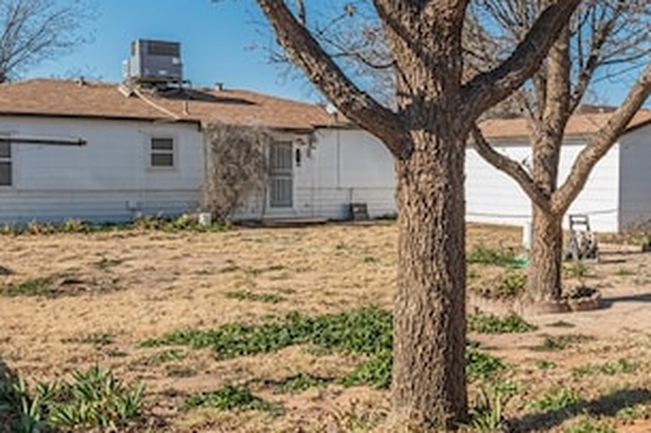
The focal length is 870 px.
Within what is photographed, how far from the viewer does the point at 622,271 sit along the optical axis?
13.2 meters

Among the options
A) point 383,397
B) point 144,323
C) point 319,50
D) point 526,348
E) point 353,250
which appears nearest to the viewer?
point 319,50

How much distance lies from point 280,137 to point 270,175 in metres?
1.08

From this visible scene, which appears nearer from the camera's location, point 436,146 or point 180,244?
point 436,146

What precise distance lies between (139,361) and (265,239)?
11.9 m

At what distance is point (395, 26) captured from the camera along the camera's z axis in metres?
4.76

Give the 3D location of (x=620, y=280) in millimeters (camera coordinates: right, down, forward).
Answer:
(4286, 930, 12222)

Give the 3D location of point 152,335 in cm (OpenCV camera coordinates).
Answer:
(-164, 116, 859)

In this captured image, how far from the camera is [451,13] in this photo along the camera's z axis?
4.72 meters

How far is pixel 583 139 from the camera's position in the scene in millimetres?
21006

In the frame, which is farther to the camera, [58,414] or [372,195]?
[372,195]

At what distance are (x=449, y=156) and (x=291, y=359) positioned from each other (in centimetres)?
315

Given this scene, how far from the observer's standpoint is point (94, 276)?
43.7ft

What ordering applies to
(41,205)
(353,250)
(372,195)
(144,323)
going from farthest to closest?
(372,195)
(41,205)
(353,250)
(144,323)

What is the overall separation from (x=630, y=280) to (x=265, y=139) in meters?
13.0

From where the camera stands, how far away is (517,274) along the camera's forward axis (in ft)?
40.3

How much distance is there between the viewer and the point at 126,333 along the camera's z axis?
874cm

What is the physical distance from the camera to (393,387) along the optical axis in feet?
16.6

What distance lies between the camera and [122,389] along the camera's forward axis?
19.5ft

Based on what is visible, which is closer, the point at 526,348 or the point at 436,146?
the point at 436,146

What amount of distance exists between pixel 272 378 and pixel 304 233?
1425 cm

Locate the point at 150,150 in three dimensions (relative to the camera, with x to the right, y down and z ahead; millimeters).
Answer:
(-4466, -1697, 23289)

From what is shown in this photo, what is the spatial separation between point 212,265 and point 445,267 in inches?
401
